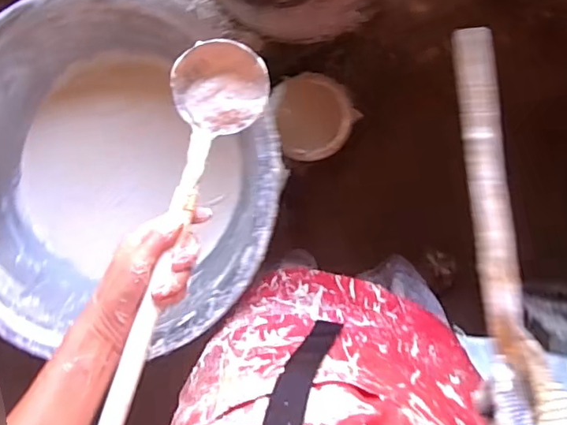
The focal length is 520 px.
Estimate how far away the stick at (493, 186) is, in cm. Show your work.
Opposite edges: (466, 28), (503, 342)
Physical size ≈ 28.7 cm
Size in pixels = √((503 - 466)² + (342 - 28)²) = 316 px
Depth = focal length · physical size / size in pixels = 520 · 28.7 / 316 = 47.2 cm
